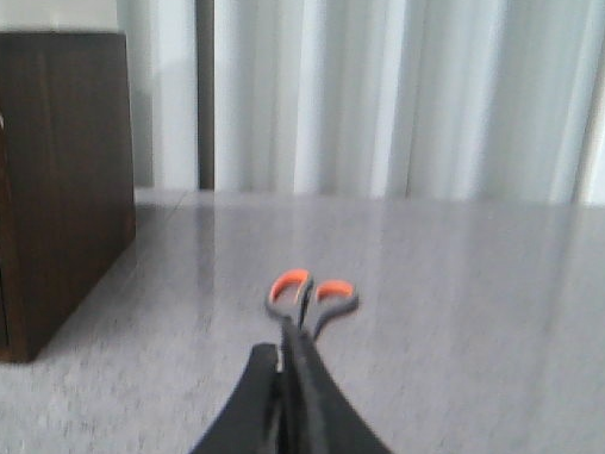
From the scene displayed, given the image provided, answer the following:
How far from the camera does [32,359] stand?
1.293ft

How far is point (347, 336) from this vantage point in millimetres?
451

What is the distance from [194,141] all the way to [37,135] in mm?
420

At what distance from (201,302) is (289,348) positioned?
1.298 ft

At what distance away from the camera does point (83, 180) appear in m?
0.47

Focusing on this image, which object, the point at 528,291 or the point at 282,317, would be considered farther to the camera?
the point at 528,291

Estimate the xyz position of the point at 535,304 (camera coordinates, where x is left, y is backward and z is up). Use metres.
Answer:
(-0.202, -0.524, -0.067)

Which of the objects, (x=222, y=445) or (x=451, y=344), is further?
(x=451, y=344)

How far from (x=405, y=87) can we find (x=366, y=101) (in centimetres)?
5.3

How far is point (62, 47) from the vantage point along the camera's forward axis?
41.2 cm

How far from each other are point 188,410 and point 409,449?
0.13 m

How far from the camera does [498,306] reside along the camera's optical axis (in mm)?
515

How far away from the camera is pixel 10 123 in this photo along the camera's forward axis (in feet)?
1.13

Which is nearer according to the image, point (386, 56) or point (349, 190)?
point (386, 56)

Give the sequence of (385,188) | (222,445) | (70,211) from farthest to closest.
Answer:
1. (385,188)
2. (70,211)
3. (222,445)

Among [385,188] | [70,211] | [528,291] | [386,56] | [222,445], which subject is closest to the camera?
[222,445]

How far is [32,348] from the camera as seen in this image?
1.289ft

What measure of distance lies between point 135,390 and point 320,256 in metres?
0.28

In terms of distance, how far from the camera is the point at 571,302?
0.53 metres

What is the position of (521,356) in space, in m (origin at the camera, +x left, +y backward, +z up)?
(-0.158, -0.437, -0.094)

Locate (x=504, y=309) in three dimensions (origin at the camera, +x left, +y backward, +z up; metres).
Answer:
(-0.172, -0.513, -0.070)

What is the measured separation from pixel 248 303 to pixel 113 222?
0.16 metres

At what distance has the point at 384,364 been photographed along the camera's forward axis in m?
0.42
